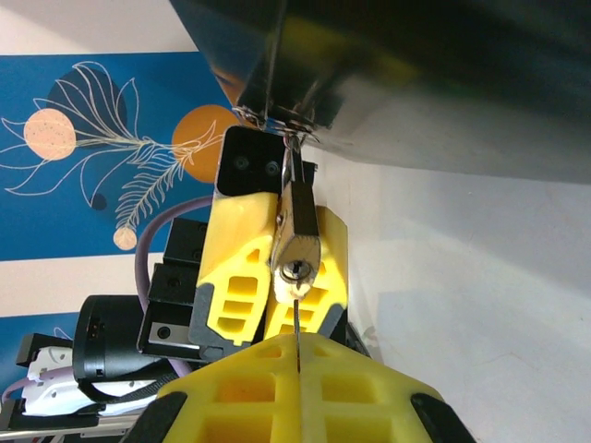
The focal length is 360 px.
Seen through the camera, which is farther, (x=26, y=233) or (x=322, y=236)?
(x=26, y=233)

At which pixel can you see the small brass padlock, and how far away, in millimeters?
(295, 251), 100 millimeters

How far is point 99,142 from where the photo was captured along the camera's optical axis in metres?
0.744

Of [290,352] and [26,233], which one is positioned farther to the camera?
[26,233]

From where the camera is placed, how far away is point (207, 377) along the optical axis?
68 millimetres

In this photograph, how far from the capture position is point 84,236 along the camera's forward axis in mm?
768

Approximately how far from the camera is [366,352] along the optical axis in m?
0.497

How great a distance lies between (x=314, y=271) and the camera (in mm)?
104

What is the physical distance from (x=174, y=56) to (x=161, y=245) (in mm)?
394

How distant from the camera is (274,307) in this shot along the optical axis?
0.135 meters

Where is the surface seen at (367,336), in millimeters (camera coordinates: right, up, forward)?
(100, -156, 490)

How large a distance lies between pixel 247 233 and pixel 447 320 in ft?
0.682

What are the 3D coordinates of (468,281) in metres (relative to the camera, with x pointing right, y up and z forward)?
(0.113, -0.039, 0.234)

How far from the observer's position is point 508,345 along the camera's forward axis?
19.8 centimetres

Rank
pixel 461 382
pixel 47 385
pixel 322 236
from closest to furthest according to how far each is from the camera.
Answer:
pixel 322 236, pixel 461 382, pixel 47 385

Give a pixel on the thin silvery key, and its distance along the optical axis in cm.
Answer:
(297, 337), 8.6 cm

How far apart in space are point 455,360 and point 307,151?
2.003 feet

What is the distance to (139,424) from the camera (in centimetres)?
5.4
